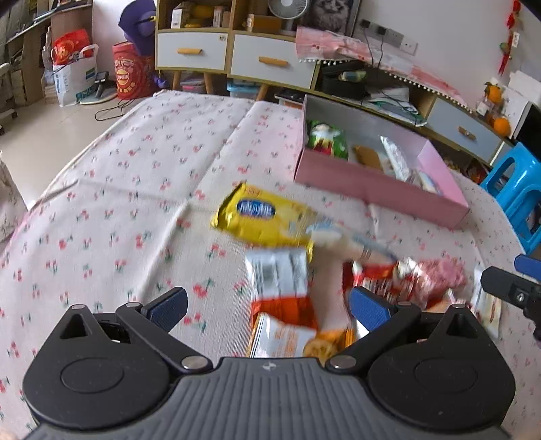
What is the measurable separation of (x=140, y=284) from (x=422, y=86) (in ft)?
3.886

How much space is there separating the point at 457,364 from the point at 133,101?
4.960ft

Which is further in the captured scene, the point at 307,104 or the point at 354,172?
the point at 307,104

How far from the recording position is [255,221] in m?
0.212

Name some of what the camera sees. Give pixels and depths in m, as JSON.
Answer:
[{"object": "green packet", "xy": [328, 139], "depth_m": 0.278}, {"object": "tablecloth", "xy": [118, 203], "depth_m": 0.228}, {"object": "pink packet", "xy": [443, 274], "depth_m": 0.206}, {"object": "pink box", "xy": [372, 181], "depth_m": 0.268}, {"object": "yellow packet", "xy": [260, 217], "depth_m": 0.215}, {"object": "red packet", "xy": [379, 278], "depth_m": 0.177}]

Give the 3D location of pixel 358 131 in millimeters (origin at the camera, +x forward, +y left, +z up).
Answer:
(409, -162, 177)

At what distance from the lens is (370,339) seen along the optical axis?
0.072m

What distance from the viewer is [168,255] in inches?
7.90

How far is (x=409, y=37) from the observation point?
832mm

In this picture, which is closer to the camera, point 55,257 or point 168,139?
point 55,257

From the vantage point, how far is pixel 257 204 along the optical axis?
22.5 cm

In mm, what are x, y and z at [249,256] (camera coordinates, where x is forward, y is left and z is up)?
(201, 15, -21)

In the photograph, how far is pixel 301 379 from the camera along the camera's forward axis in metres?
0.053

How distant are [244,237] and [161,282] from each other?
79 millimetres

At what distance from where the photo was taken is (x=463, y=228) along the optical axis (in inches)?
12.03

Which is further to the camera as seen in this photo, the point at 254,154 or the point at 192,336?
the point at 254,154

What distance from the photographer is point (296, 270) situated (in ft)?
0.632

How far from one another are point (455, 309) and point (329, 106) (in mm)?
396
